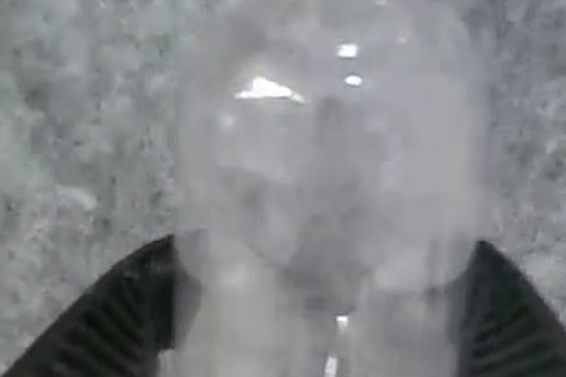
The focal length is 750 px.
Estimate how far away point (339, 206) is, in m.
0.131
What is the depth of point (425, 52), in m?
0.133
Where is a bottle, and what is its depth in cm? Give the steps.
Position in the image: (331, 135)
Endpoints: (183, 185), (480, 200)
Span in the image = sqrt((480 - 183)^2 + (200 - 185)^2) = 297 px
True span: about 5.6 cm
Depth = focal length * true span / span in the image = 750 * 5.6 / 297 = 14.1 cm
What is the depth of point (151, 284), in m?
0.116
